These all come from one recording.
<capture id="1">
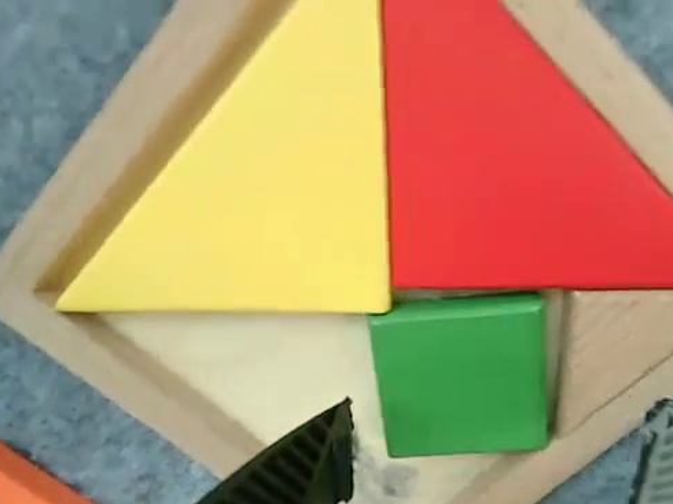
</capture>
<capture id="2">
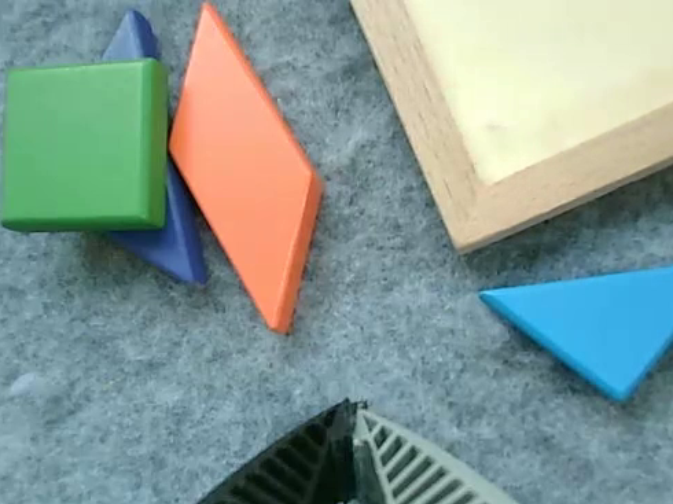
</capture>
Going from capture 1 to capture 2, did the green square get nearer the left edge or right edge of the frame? left edge
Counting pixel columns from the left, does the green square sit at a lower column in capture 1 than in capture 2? no
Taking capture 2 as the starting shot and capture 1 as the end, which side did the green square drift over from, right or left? left
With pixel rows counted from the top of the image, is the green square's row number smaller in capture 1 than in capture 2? no
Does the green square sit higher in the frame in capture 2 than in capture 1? yes
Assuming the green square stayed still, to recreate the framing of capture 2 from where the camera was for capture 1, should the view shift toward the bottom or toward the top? toward the bottom
